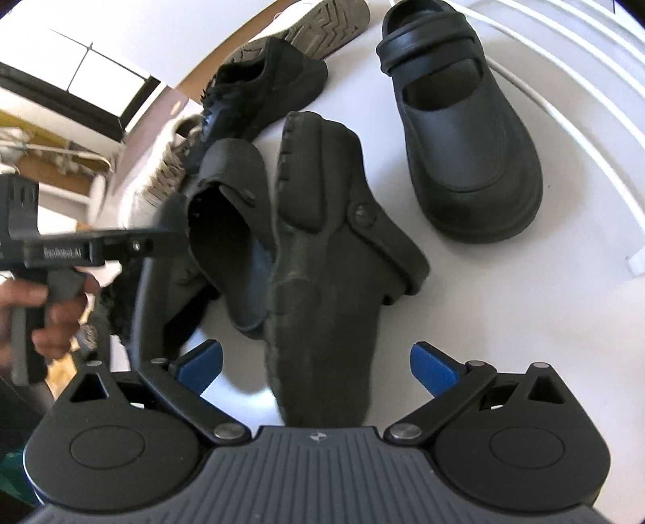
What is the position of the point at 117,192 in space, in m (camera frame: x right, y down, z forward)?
(-0.812, -0.321, 0.953)

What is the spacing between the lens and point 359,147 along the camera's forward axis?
0.21 metres

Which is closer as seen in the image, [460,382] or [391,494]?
[391,494]

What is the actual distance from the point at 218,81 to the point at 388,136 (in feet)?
0.94

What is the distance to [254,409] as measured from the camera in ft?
1.02

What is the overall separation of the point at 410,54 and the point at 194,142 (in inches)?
16.72

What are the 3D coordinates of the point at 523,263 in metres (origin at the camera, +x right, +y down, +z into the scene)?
(0.158, -0.008, 0.197)

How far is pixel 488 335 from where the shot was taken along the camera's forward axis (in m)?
0.20

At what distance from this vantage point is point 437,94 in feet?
0.59

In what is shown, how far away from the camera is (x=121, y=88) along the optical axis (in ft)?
3.00

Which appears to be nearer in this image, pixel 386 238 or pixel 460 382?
pixel 460 382

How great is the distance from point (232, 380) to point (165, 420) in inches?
12.35

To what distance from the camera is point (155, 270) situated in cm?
32.7

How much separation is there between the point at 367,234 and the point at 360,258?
1.6 cm

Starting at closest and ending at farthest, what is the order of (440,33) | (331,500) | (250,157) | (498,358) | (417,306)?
(331,500), (440,33), (498,358), (417,306), (250,157)

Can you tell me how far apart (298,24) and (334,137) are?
1.044 feet

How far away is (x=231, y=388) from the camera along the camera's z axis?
0.34 m

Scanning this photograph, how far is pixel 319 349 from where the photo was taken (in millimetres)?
189

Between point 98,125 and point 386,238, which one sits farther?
point 98,125

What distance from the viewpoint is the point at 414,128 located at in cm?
20.1

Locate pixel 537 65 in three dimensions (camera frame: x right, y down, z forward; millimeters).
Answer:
(241, -232, 204)

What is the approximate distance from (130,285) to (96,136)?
1.27 metres

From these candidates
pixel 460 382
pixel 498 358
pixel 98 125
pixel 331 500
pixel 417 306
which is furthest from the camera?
pixel 98 125
